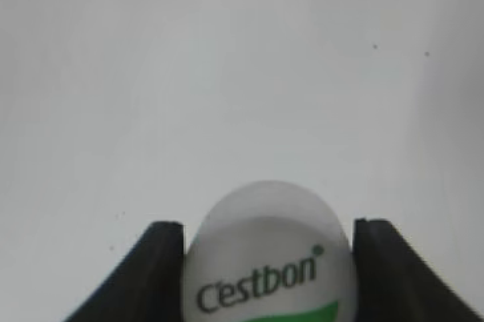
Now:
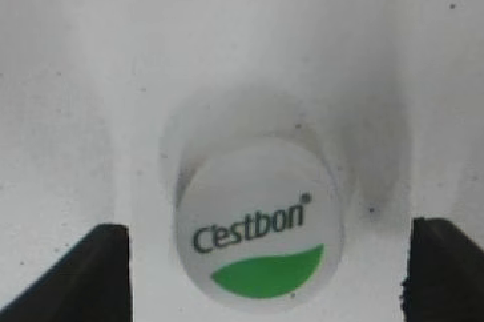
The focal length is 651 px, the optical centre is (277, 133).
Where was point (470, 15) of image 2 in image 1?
[392, 82]
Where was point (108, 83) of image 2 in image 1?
[143, 131]
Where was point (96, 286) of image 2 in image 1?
on the gripper
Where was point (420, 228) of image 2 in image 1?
on the gripper
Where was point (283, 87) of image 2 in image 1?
[266, 132]
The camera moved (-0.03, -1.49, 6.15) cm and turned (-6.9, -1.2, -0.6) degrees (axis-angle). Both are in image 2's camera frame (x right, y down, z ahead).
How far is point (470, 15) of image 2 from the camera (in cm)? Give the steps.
Same point in image 1: (392, 82)
Lens distortion: small
Without the rotation = (392, 82) rotated by (6.9, 1.2, 0.6) degrees = (409, 3)
Disparity in x = 409 - 470 = -61 px
Pixels from centre = 409 - 277 = 132 px
Depth = (focal length × move right - pixels from centre × move ahead) / disparity = (651 × (-0.03) - 132 × 6.15) / (-61) = (-19.53 - 811.8) / (-61) = -831.33 / (-61) = 13.6 cm
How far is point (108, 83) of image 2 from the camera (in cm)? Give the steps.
Same point in image 1: (143, 131)
Lens distortion: small
Without the rotation = (143, 131) rotated by (6.9, 1.2, 0.6) degrees = (157, 51)
Disparity in x = 157 - 108 = 49 px
Pixels from centre = 157 - 277 = -120 px
Depth = (focal length × move right - pixels from centre × move ahead) / disparity = (651 × (-0.03) - (-120) × 6.15) / 49 = (-19.53 - (-738)) / 49 = 718.47 / 49 = 14.7 cm
